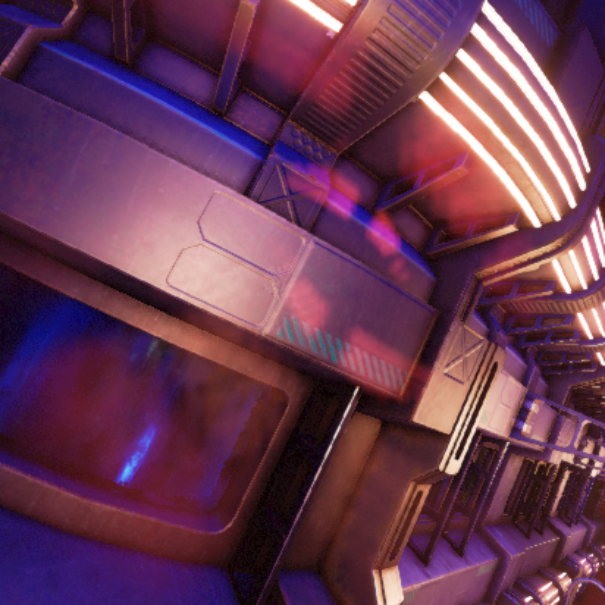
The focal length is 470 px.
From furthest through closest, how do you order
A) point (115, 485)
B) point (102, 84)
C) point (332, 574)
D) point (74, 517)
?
point (332, 574)
point (115, 485)
point (74, 517)
point (102, 84)

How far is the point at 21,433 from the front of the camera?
3.24 metres

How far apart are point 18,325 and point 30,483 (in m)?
0.98

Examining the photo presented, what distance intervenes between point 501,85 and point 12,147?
9.01ft

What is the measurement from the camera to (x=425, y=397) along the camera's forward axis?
310 cm

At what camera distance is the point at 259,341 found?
2.84m

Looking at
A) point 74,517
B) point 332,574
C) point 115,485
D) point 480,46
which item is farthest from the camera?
point 332,574

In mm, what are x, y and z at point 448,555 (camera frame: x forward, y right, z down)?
(6010, 1867, 3153)

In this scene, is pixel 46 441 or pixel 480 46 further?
pixel 46 441

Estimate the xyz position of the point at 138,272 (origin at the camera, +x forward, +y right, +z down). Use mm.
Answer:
(2577, -846, -172)

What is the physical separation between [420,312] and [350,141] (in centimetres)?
124

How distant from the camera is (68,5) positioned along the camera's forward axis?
3.04 meters

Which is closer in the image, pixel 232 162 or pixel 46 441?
pixel 232 162

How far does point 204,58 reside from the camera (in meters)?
3.01

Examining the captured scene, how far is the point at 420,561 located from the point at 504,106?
491 cm

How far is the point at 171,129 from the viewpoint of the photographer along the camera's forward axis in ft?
9.51

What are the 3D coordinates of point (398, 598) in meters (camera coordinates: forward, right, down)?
(3.57, 0.73, 2.15)

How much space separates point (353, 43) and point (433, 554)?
5.70 m

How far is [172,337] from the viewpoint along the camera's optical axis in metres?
3.12

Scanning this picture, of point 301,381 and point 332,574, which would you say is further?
point 332,574

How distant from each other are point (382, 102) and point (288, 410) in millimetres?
2160

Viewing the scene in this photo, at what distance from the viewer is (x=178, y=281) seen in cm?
259

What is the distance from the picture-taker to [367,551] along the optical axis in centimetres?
353
